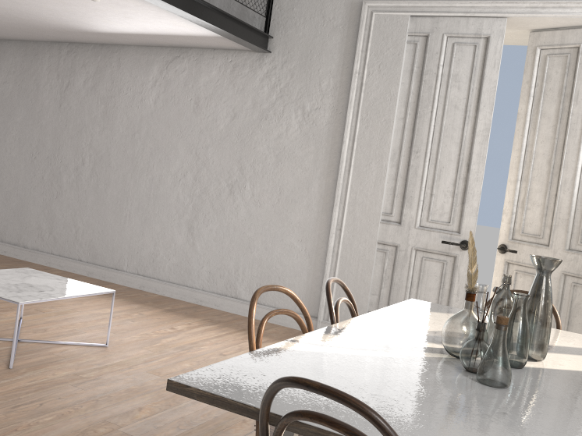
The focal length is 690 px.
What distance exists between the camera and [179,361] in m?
4.66

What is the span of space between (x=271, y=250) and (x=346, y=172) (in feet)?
3.29

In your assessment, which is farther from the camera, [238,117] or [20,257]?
[20,257]

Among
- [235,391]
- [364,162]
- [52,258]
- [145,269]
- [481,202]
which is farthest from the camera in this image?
[481,202]

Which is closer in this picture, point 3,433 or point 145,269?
point 3,433

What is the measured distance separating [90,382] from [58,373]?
0.76 feet

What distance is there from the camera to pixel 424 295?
227 inches

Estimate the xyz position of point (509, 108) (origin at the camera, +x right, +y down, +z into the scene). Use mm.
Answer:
(13931, -6998, 44637)

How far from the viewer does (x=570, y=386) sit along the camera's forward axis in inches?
90.5

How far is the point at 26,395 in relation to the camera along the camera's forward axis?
3.63m

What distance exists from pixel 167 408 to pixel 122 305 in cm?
253

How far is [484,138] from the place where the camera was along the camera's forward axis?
219 inches

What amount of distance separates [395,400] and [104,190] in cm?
585

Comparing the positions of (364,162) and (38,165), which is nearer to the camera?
(364,162)

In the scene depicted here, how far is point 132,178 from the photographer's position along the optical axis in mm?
7048

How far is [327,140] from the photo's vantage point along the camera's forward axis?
611 centimetres

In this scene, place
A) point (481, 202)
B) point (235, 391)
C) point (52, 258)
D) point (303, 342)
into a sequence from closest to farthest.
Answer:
point (235, 391) → point (303, 342) → point (52, 258) → point (481, 202)

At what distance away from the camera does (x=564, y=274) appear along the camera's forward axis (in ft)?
17.9

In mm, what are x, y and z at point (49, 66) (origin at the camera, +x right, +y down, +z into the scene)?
(-2694, -1688, 7571)

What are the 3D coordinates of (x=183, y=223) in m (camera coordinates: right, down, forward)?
(-1.05, 0.05, 6.77)

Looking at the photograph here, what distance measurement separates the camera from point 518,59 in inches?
1708

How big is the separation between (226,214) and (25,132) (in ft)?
9.29

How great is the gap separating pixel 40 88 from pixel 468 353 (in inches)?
260
